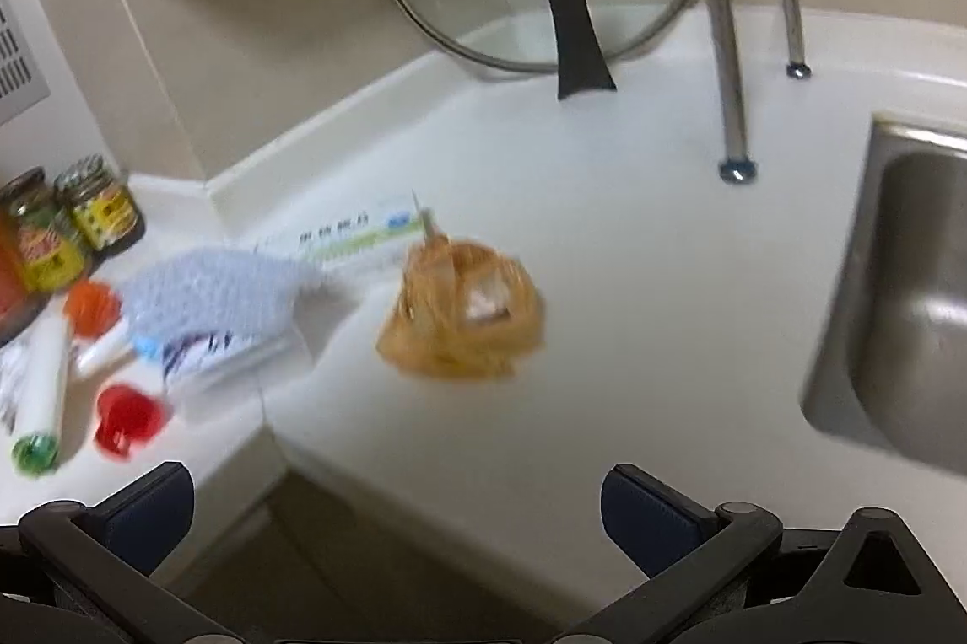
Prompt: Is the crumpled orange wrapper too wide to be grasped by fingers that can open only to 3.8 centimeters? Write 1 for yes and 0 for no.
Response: 1

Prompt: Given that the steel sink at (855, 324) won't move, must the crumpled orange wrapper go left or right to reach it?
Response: right

